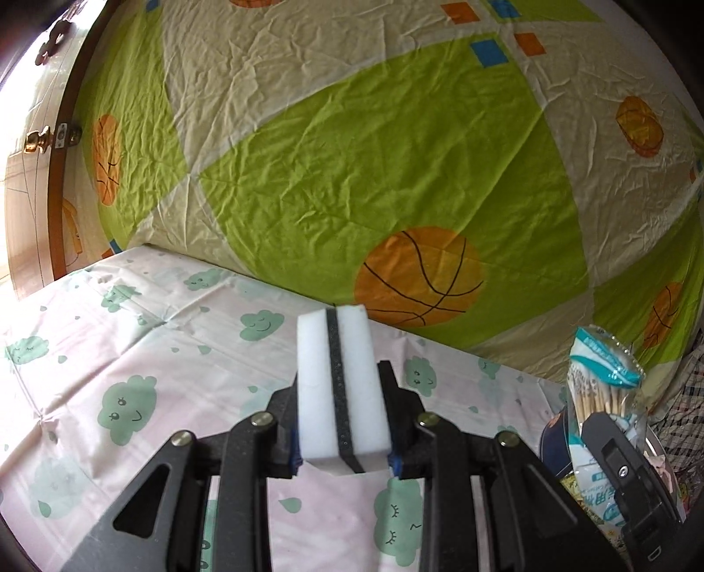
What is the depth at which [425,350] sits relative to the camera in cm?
33.3

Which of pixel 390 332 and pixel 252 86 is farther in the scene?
pixel 390 332

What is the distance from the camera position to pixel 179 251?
0.360m

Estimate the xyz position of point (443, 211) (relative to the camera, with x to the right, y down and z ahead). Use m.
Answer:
(0.104, -0.093, 0.257)

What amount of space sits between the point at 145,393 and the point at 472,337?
1.254ft

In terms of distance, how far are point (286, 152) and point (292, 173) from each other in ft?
0.083

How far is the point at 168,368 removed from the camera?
0.188m

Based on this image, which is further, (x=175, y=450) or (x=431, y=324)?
(x=431, y=324)

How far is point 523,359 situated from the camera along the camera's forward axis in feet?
1.144

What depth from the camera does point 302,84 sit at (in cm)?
21.9

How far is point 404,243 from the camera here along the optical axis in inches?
11.13

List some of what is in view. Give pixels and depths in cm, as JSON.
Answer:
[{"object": "cloud-print tablecloth", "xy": [132, 353], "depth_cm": 18.3}]

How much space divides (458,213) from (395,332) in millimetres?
170

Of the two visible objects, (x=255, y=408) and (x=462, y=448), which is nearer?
(x=462, y=448)

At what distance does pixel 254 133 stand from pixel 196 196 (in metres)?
0.114

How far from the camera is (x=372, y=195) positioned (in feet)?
0.866

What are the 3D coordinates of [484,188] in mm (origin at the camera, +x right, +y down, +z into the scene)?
(147, -118, 237)

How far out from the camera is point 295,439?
0.248 ft
